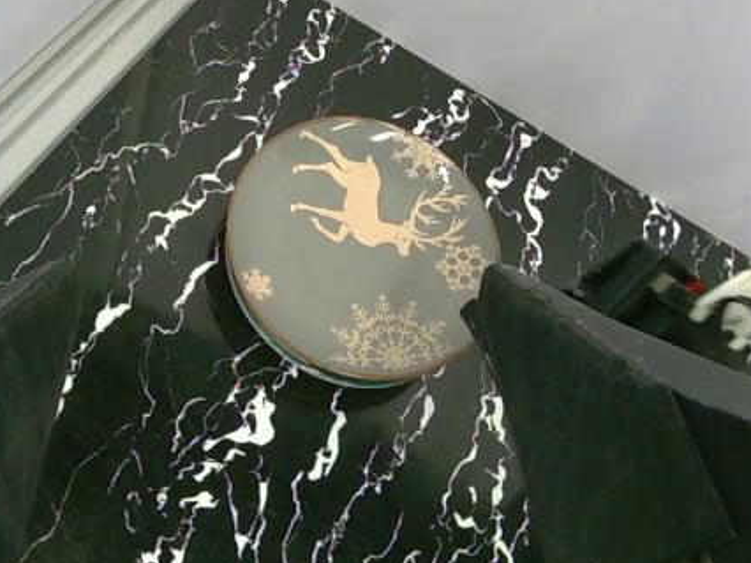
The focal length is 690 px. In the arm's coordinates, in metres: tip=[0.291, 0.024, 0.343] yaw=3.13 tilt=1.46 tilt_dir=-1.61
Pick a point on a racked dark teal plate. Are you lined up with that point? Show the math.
Racked dark teal plate: at (364, 242)
Where the gripper would land if it went straight down: (126, 518)
Offset right in the image ≈ 0.149 m
Offset up in the image ≈ 0.199 m
Image right, in the arm's axes = (cos(yaw), sin(yaw)) = (cos(3.13), sin(3.13)) = (-1.000, 0.012)
Image up, in the arm's axes = (-sin(yaw), cos(yaw)) = (-0.012, -1.000)
Move = offset right · image right + offset up · image up = 0.149 · (-1.000, 0.012) + 0.199 · (-0.012, -1.000) = (-0.151, -0.197) m
Target = tip + move = (0.291, 0.024) + (-0.151, -0.197) = (0.140, -0.173) m
Length of the move = √((-0.151)² + (-0.197)²) = 0.248 m
Lined up (within 0.02 m)? 0.248 ≥ 0.02, so no
